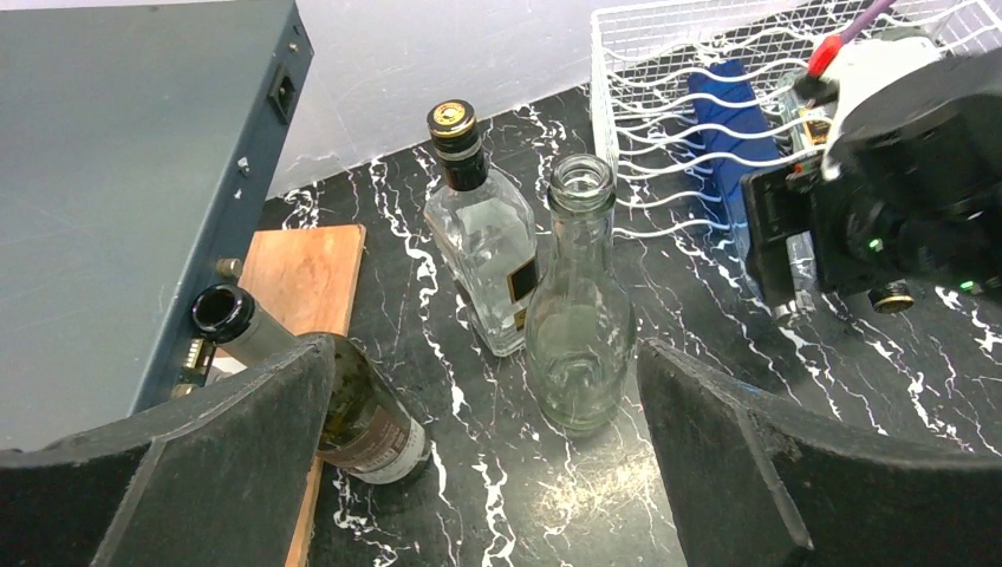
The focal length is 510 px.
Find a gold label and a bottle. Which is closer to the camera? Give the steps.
Gold label: pixel (450, 111), depth: about 29.6 cm
Bottle: pixel (477, 213), depth: about 34.7 cm
Comparison: 29.6 < 34.7
Answer: gold label
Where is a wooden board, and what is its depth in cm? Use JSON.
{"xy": [300, 266], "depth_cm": 59.5}
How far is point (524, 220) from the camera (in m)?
0.368
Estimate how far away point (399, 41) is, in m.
0.575
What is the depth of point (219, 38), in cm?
32.3
